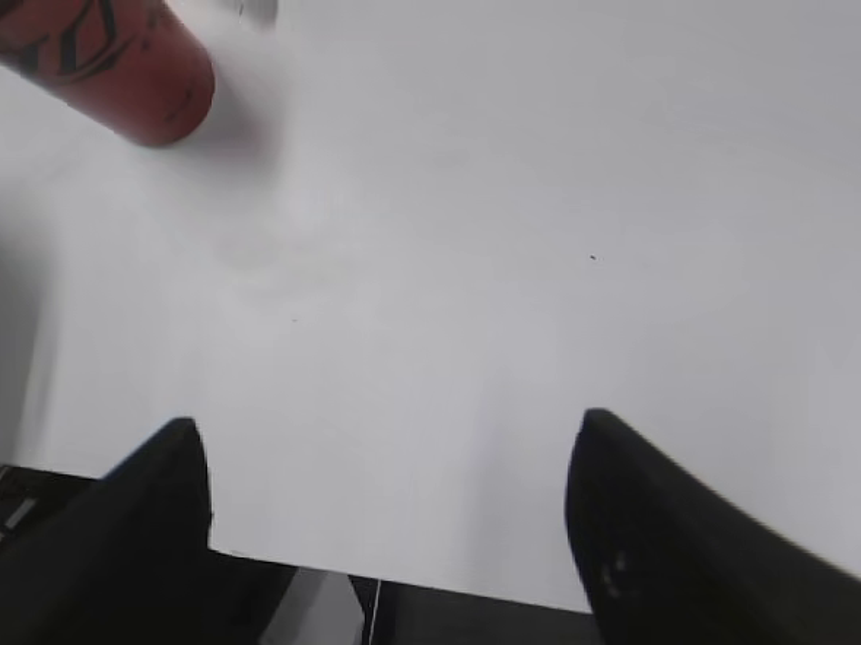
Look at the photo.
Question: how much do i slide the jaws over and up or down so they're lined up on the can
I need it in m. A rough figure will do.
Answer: 0.09 metres to the left, 0.05 metres up

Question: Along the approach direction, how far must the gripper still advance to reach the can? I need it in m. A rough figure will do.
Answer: 0.16 metres

